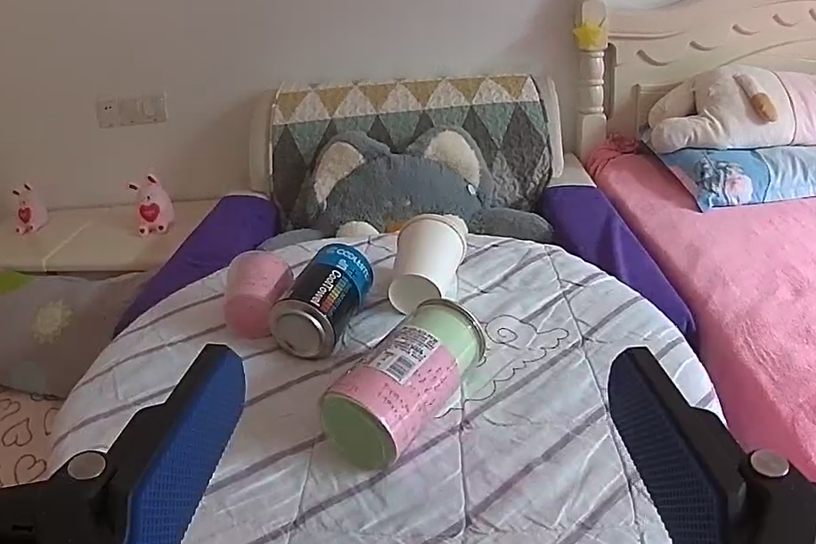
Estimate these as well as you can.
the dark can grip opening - 5.9 cm.
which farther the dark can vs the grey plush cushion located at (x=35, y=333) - The grey plush cushion.
